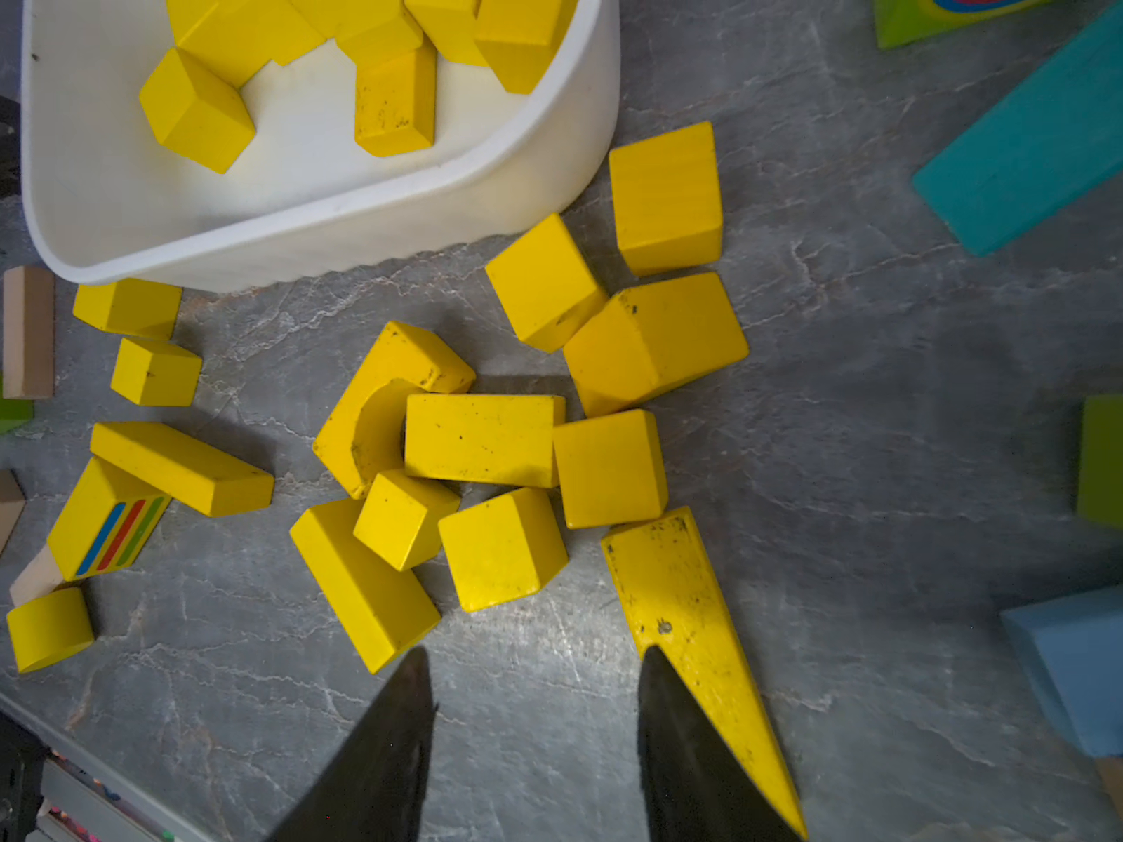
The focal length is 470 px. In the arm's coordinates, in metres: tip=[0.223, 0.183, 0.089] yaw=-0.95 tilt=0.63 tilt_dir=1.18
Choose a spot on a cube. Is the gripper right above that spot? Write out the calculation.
Cube: at (500, 539)
Where the gripper would land: (611, 576)
Offset right in the picture ≈ -0.029 m
Offset up in the picture ≈ 0.016 m
Picture right, in the arm's axes = (cos(yaw), sin(yaw)) = (cos(-0.95), sin(-0.95)) = (0.582, -0.813)
Picture up, in the arm's axes = (-sin(yaw), cos(yaw)) = (0.813, 0.582)
Move = offset right * picture right + offset up * picture up = -0.029 * (0.582, -0.813) + 0.016 * (0.813, 0.582) = (-0.004, 0.033) m
New position = tip + move = (0.223, 0.183) + (-0.004, 0.033) = (0.219, 0.216) m
Length of the move = sqrt((-0.004)^2 + 0.033^2) = 0.033 m
Lined up (within 0.02 m)? 0.033 >= 0.02, so no
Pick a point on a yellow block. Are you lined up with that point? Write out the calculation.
Yellow block: at (674, 603)
Where the gripper would land: (611, 576)
Offset right in the picture ≈ 0.022 m
Offset up in the picture ≈ -0.001 m
Picture right, in the arm's axes = (cos(yaw), sin(yaw)) = (cos(-0.95), sin(-0.95)) = (0.582, -0.813)
Picture up, in the arm's axes = (-sin(yaw), cos(yaw)) = (0.813, 0.582)
Move = offset right * picture right + offset up * picture up = 0.022 * (0.582, -0.813) + (-0.001) * (0.813, 0.582) = (0.012, -0.018) m
New position = tip + move = (0.223, 0.183) + (0.012, -0.018) = (0.235, 0.165) m
Length of the move = sqrt(0.012^2 + (-0.018)^2) = 0.022 m
Lined up (within 0.02 m)? 0.022 >= 0.02, so no
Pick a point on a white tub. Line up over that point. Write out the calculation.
White tub: at (313, 208)
Where the gripper would land: (611, 576)
Offset right in the picture ≈ -0.071 m
Offset up in the picture ≈ 0.106 m
Picture right, in the arm's axes = (cos(yaw), sin(yaw)) = (cos(-0.95), sin(-0.95)) = (0.582, -0.813)
Picture up, in the arm's axes = (-sin(yaw), cos(yaw)) = (0.813, 0.582)
Move = offset right * picture right + offset up * picture up = -0.071 * (0.582, -0.813) + 0.106 * (0.813, 0.582) = (0.045, 0.119) m
New position = tip + move = (0.223, 0.183) + (0.045, 0.119) = (0.268, 0.302) m
Length of the move = sqrt(0.045^2 + 0.119^2) = 0.127 m
Lined up already (within 0.02 m)? 0.127 >= 0.02, so no
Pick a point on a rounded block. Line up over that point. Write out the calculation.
Rounded block: at (46, 624)
Where the gripper would land: (611, 576)
Offset right in the picture ≈ -0.302 m
Offset up in the picture ≈ -0.049 m
Picture right, in the arm's axes = (cos(yaw), sin(yaw)) = (cos(-0.95), sin(-0.95)) = (0.582, -0.813)
Picture up, in the arm's axes = (-sin(yaw), cos(yaw)) = (0.813, 0.582)
Move = offset right * picture right + offset up * picture up = -0.302 * (0.582, -0.813) + (-0.049) * (0.813, 0.582) = (-0.216, 0.217) m
New position = tip + move = (0.223, 0.183) + (-0.216, 0.217) = (0.007, 0.400) m
Length of the move = sqrt((-0.216)^2 + 0.217^2) = 0.306 m
Lined up already (within 0.02 m)? 0.306 >= 0.02, so no
